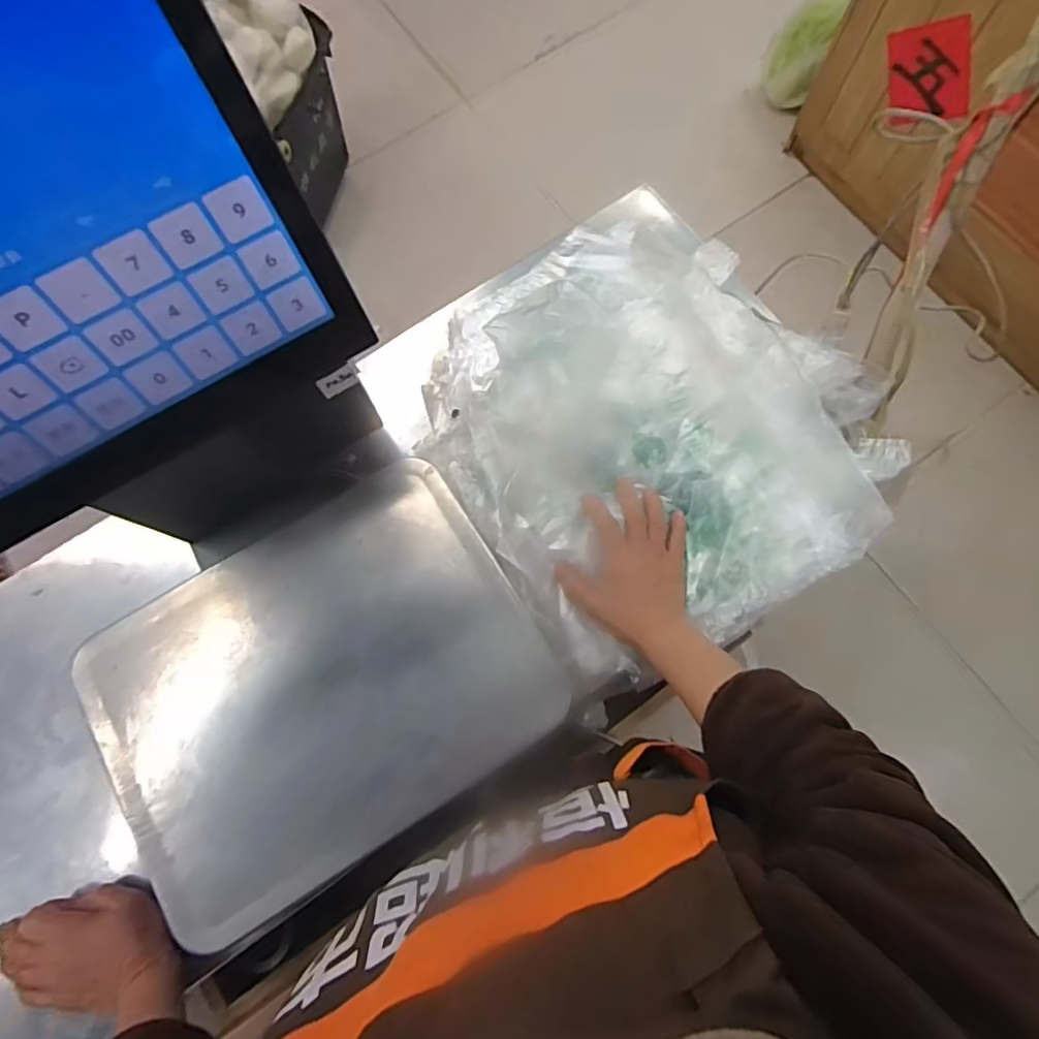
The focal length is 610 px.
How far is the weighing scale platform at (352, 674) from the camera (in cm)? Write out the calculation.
Opposite edges: (124, 818), (509, 583)
True size ≈ 41.4 cm
Apparent size = √((509 − 124)² + (818 − 583)²) = 451 px
Distance from the camera = focal length × true size ÷ apparent size = 610 × 41.4 ÷ 451 = 56.0 cm
